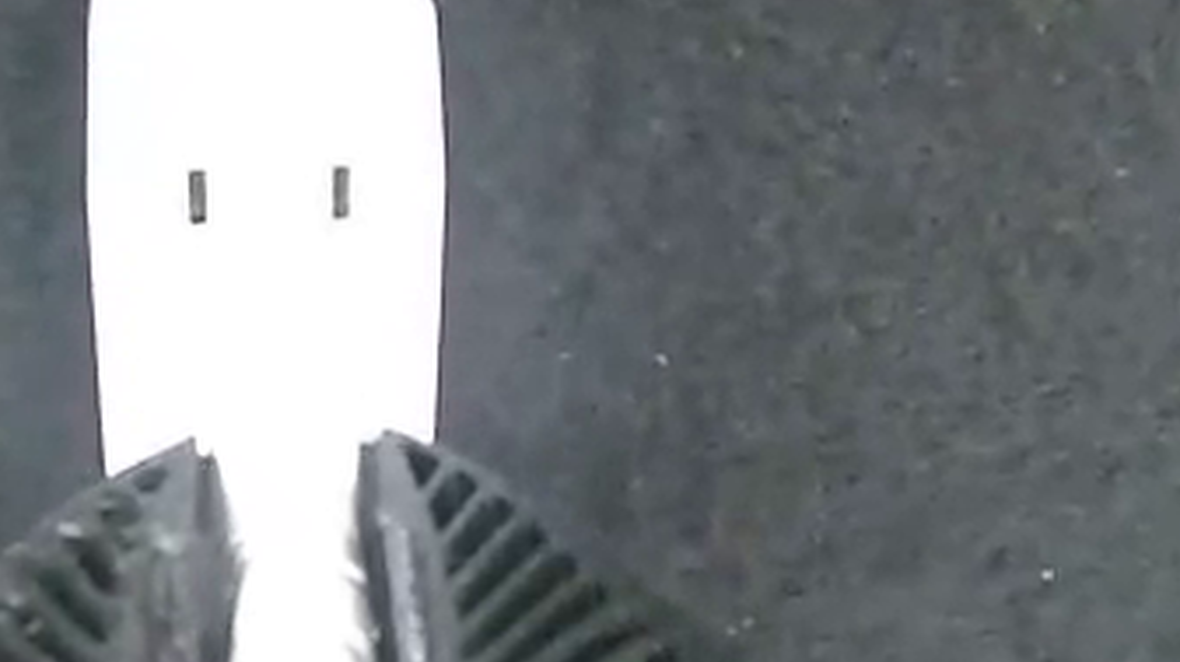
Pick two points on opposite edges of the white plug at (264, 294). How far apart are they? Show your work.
Physical span ≈ 3.2 cm
Edges: (96, 294), (439, 294)
Span in the image = 439 − 96 = 343 px
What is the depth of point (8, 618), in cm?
10.3
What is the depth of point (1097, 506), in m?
0.169
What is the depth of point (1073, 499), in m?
0.169
